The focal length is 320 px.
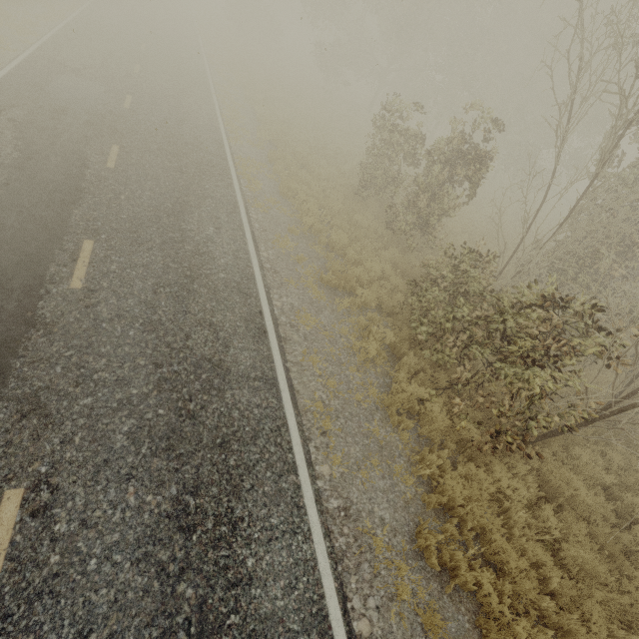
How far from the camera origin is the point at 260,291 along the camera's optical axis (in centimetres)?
784

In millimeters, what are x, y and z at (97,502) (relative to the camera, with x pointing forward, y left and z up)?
(3943, 2742, -2261)

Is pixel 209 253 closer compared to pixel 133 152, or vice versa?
pixel 209 253

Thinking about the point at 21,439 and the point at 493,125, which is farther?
the point at 493,125

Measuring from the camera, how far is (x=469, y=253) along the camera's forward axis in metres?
8.57

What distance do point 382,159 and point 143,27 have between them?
21452 mm

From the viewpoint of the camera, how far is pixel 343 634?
401 centimetres

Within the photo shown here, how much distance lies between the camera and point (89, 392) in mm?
4766

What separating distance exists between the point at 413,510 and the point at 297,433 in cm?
244

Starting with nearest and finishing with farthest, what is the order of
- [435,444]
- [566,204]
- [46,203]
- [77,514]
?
[77,514], [435,444], [46,203], [566,204]

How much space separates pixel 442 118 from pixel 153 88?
2151 cm

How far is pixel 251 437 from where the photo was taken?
5238 mm

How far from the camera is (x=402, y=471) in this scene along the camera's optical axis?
6.02 meters

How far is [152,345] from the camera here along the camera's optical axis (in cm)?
567

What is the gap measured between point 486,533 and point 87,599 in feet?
18.4

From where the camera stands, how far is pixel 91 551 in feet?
11.9

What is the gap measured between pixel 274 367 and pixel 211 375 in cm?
124

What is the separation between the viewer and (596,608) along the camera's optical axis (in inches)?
203

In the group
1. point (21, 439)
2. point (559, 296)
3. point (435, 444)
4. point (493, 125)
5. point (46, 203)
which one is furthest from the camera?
point (493, 125)

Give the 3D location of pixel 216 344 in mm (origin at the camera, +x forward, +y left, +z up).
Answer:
(6219, 2011, -496)

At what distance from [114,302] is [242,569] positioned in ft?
16.2

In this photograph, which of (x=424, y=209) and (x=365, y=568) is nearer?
(x=365, y=568)
